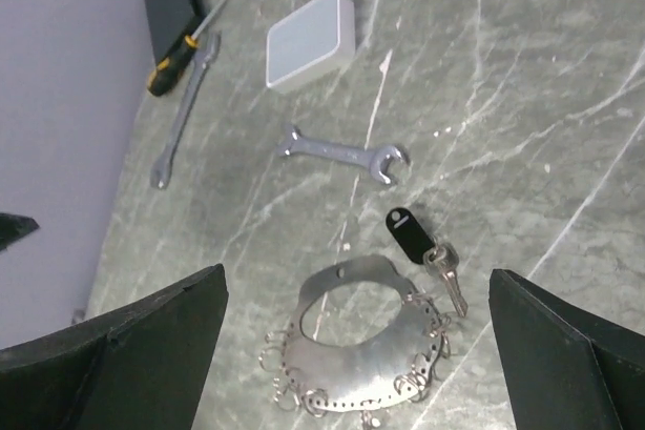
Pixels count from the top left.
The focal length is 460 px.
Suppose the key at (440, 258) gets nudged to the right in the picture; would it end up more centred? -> no
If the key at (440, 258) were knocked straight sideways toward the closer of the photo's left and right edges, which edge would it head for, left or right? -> right
